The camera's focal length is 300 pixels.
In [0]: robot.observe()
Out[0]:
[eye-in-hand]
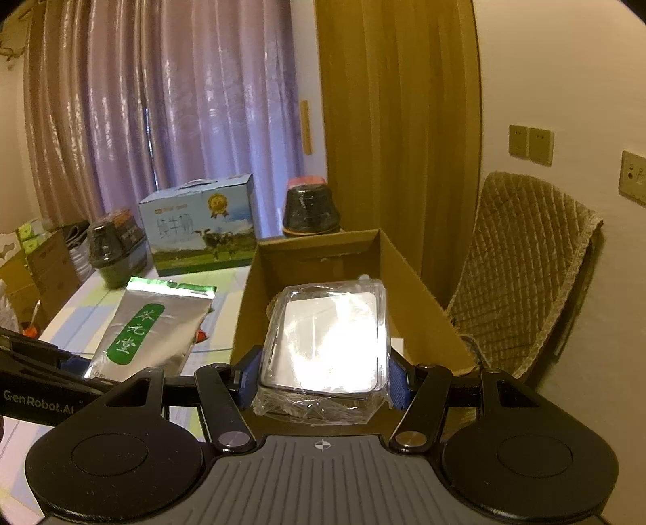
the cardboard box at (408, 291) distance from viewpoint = 39.9 cm
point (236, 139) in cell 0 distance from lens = 141.1 cm
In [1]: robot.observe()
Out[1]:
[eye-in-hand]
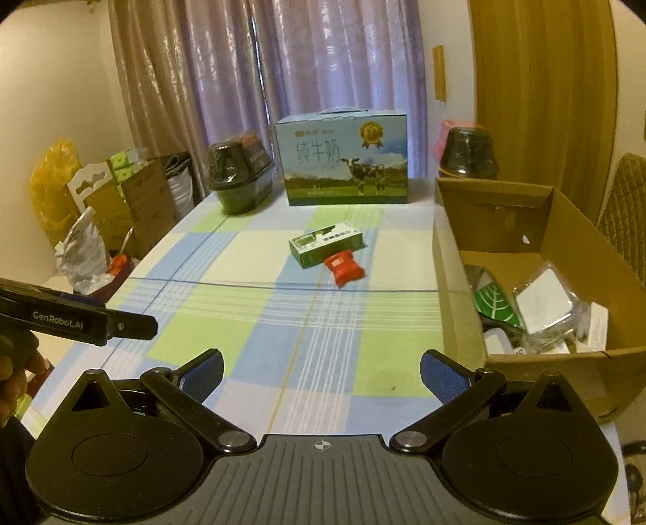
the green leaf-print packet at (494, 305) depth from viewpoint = 28.2 cm
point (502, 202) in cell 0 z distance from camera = 69.4 cm
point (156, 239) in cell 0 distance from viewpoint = 64.7 cm
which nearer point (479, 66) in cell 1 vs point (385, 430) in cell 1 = point (385, 430) in cell 1
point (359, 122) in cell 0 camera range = 73.5 cm
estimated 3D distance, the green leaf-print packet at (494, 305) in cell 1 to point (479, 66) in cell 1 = 63.5 cm
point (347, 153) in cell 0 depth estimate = 77.4 cm
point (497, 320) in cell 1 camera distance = 26.5 cm
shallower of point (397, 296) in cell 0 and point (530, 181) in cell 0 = point (397, 296) in cell 0
